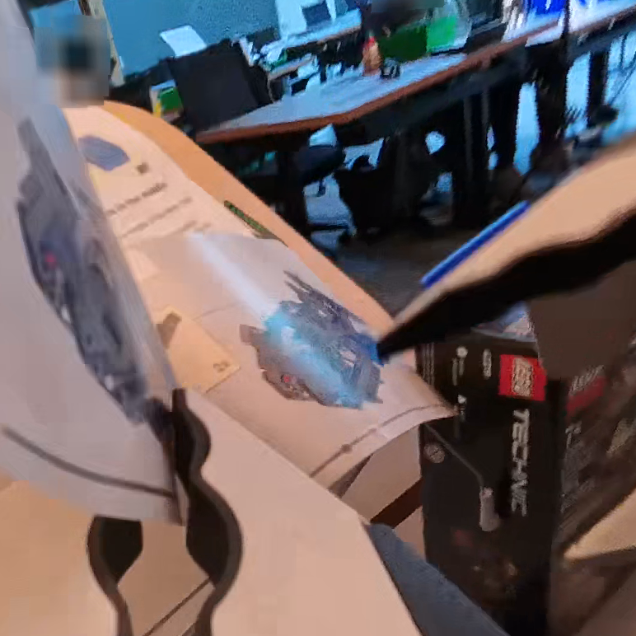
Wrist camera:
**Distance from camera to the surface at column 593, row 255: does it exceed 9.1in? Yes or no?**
no

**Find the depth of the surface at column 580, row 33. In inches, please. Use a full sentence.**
The surface at column 580, row 33 sits 129.1in from the camera.

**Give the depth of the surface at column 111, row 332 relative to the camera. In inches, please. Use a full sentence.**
The distance between the lens and the surface at column 111, row 332 is 4.1in.

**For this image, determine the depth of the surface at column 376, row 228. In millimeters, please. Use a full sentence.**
The range from the camera to the surface at column 376, row 228 is 3667mm.

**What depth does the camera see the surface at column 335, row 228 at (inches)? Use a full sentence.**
Along the camera's viewing axis, the surface at column 335, row 228 is 144.7in out.

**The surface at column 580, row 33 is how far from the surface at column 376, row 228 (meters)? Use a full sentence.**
Measured in 3D, the distance from the surface at column 376, row 228 to the surface at column 580, row 33 is 1.053m.

